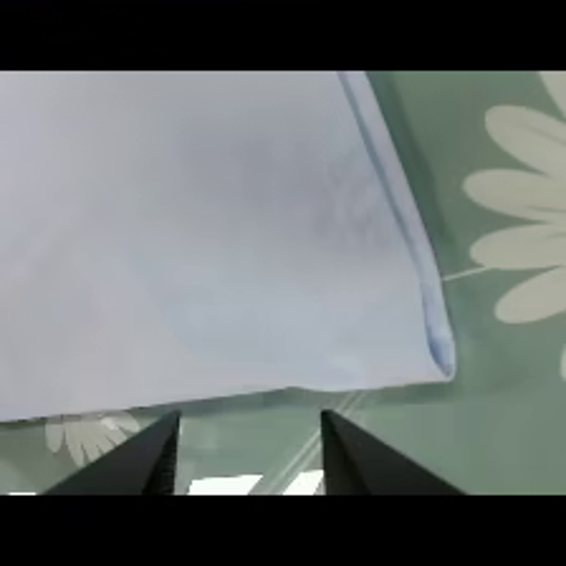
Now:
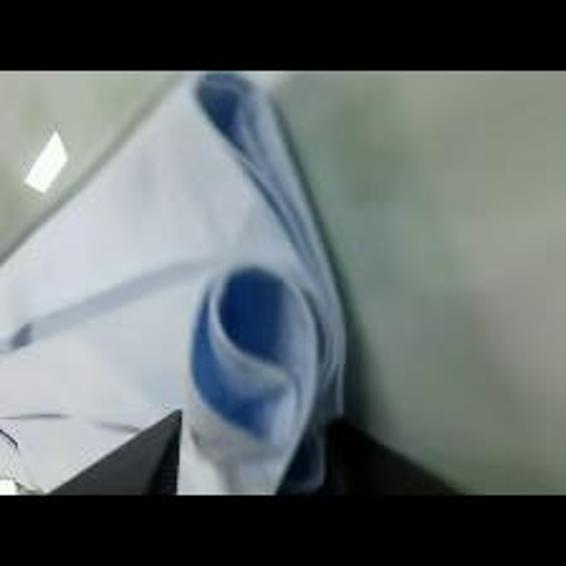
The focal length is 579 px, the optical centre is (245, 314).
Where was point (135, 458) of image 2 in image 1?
on the gripper
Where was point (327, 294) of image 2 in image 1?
out of view
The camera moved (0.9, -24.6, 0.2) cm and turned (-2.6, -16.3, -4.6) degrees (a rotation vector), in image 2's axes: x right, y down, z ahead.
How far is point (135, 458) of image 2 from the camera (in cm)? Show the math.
Same point in image 1: it moves with the camera, so can't triangulate
Depth by eye ~ 15.1 cm
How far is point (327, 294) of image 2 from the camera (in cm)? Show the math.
Same point in image 1: out of view, so can't triangulate
Depth by eye ~ 15.0 cm
